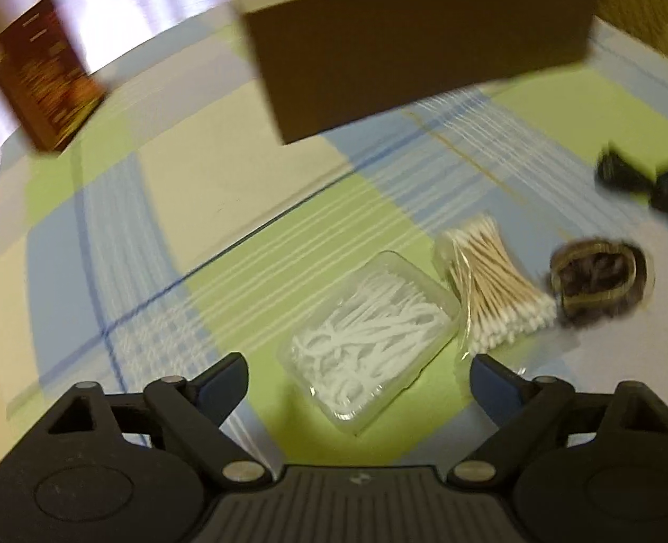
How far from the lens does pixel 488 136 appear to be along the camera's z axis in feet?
0.938

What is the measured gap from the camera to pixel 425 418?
0.192m

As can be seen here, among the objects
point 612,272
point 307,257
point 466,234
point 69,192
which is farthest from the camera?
point 69,192

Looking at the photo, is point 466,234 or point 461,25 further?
point 461,25

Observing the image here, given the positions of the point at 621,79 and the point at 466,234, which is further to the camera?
the point at 621,79

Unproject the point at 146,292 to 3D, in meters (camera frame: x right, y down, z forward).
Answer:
(-0.134, 0.015, 0.260)

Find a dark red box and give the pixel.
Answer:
[45, 69]

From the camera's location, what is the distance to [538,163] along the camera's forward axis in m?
0.266

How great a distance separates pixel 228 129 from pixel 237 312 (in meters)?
0.184

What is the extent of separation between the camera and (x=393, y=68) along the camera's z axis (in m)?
0.278

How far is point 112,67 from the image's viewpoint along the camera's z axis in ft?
1.542

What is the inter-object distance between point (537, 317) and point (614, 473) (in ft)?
0.514

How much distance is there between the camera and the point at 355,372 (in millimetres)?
186

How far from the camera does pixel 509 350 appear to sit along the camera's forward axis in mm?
197

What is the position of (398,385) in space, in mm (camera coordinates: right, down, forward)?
(32, 58, 191)

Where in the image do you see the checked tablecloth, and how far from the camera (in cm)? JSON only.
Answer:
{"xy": [156, 201], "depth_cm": 30.3}

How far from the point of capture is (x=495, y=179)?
0.264 metres

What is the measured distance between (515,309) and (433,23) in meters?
0.216

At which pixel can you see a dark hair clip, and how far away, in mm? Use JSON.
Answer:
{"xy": [601, 278], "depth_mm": 167}

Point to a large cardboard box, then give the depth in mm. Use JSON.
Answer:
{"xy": [421, 42], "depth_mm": 263}
